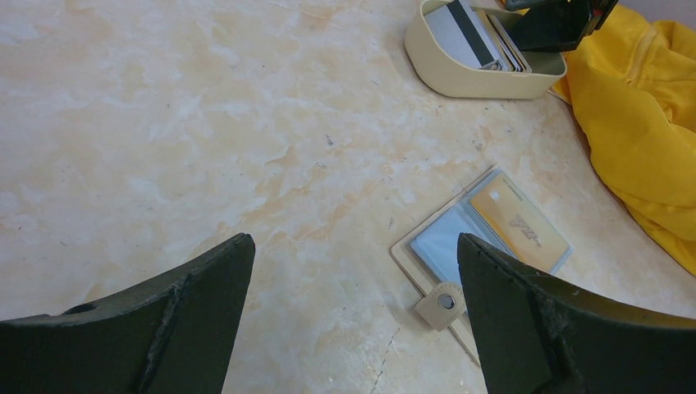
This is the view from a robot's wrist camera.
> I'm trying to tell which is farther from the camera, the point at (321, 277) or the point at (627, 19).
the point at (627, 19)
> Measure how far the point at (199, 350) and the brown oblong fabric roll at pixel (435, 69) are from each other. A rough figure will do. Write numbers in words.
no brown oblong fabric roll in this image
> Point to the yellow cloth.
(640, 124)
